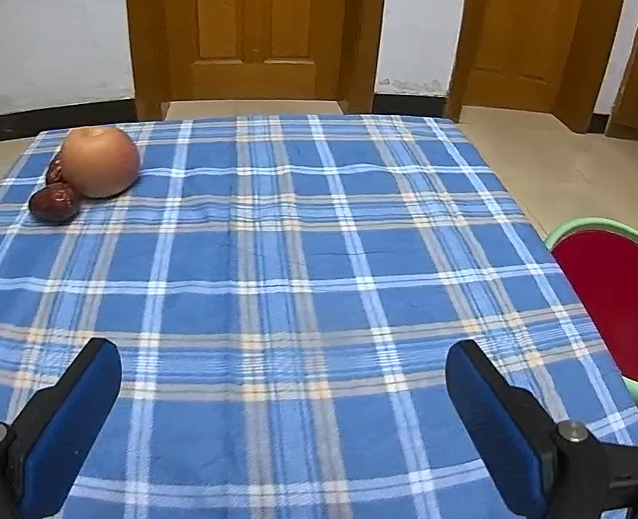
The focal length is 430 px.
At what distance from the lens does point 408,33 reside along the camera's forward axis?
1525mm

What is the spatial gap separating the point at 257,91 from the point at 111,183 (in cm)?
162.2

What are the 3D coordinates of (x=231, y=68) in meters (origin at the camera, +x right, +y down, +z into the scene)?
(-0.374, -0.831, 1.717)

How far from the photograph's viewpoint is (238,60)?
169.9 centimetres

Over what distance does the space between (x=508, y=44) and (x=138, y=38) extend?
1.734 metres

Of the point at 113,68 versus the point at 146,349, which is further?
the point at 113,68

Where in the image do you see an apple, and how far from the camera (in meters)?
(101,162), 0.330 meters

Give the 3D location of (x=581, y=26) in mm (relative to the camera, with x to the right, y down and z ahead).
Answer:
(1446, -1199, 1740)

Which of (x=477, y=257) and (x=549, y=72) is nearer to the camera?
(x=477, y=257)

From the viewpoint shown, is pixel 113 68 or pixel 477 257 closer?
pixel 477 257

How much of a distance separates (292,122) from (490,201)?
0.243m

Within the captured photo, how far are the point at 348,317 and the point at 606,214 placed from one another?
5.336 feet

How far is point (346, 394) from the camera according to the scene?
247 mm

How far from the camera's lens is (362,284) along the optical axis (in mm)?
312

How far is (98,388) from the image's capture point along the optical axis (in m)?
0.094

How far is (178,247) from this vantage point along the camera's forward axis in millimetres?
324

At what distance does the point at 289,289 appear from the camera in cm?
30.3

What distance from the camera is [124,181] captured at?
14.03 inches
